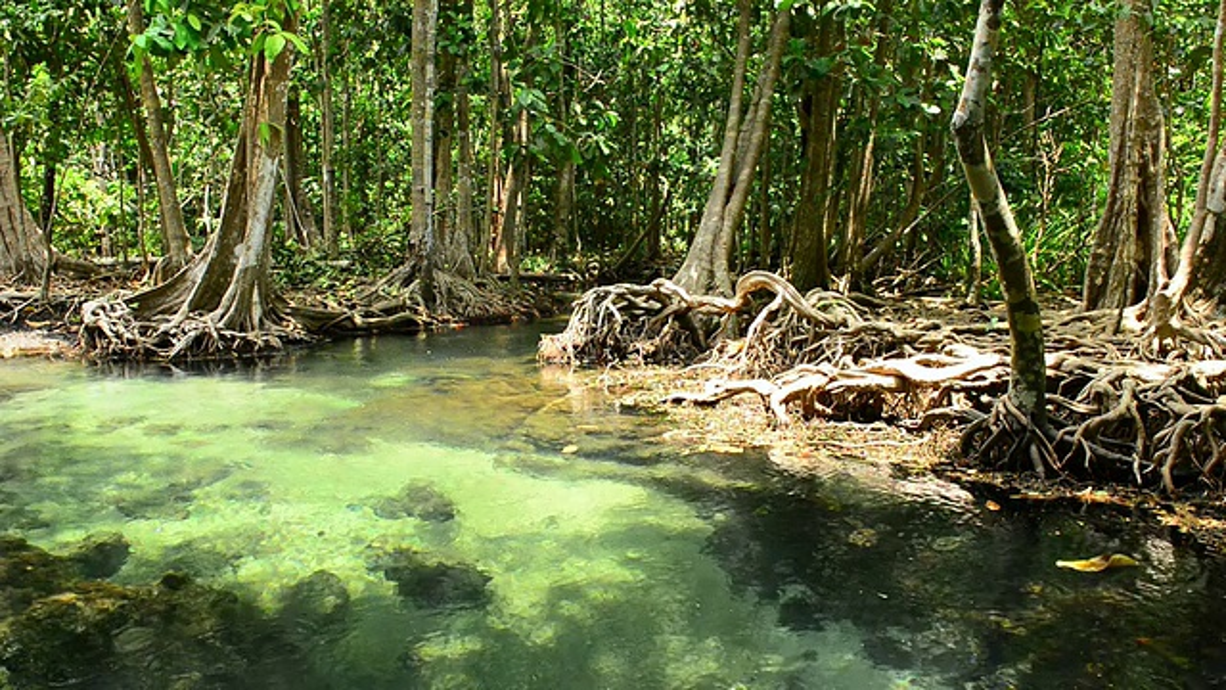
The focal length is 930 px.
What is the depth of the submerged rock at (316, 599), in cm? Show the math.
Endpoints: (282, 599), (350, 599)
Physical span ≈ 27.9 cm
Apparent span = 350 − 282 = 68 px
Depth = focal length × physical span / apparent span = 930 × 27.9 / 68 = 381.6 cm
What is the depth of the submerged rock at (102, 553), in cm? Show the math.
Endpoints: (67, 555), (129, 555)
Physical span ≈ 28.4 cm
Apparent span = 129 − 67 = 62 px
Depth = focal length × physical span / apparent span = 930 × 28.4 / 62 = 426.0 cm
